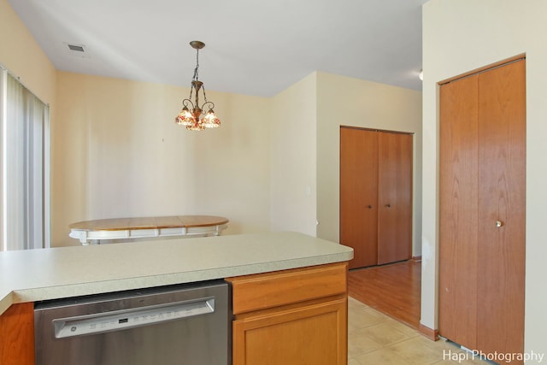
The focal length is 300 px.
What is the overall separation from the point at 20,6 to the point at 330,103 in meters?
3.05

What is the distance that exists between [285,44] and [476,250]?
242 cm

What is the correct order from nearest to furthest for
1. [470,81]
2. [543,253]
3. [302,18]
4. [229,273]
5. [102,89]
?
[229,273] → [543,253] → [470,81] → [302,18] → [102,89]

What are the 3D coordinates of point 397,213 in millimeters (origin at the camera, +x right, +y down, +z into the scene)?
(1821, 450, 4359)

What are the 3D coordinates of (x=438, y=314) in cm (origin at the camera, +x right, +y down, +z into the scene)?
(125, 100, 225)

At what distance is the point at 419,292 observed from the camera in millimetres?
3207

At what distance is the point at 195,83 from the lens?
119 inches

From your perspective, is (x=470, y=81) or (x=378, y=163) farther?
(x=378, y=163)

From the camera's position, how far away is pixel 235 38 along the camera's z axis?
2822 millimetres

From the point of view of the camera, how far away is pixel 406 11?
2402mm

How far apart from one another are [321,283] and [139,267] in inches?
29.7

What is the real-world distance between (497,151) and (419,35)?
1.50 m

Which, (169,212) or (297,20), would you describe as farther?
(169,212)

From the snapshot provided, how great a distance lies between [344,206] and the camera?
3922 mm

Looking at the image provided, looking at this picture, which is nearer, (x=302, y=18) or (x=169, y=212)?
(x=302, y=18)

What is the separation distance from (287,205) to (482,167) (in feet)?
8.82

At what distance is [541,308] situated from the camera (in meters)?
1.62

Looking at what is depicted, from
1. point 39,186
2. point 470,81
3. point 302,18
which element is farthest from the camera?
point 39,186

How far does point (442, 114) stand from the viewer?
223cm

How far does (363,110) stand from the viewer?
4.00m

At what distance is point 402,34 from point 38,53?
3.57m

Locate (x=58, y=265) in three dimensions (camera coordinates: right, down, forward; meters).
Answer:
(-0.83, 0.32, 1.16)

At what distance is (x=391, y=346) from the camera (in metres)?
2.17
